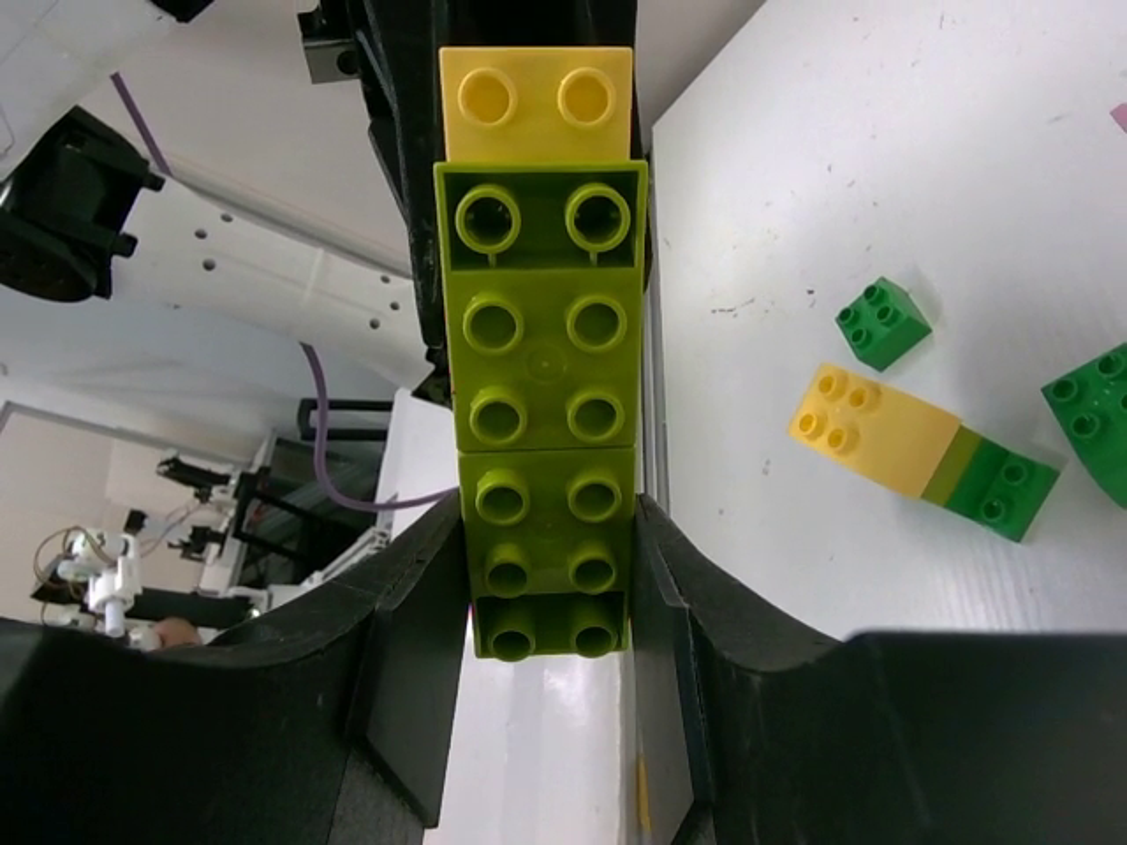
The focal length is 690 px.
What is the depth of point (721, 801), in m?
0.061
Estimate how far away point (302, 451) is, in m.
2.963
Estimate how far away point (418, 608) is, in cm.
9.3
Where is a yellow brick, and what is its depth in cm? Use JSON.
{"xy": [883, 432], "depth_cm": 23.5}
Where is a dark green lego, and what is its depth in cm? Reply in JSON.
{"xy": [883, 324], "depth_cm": 32.7}
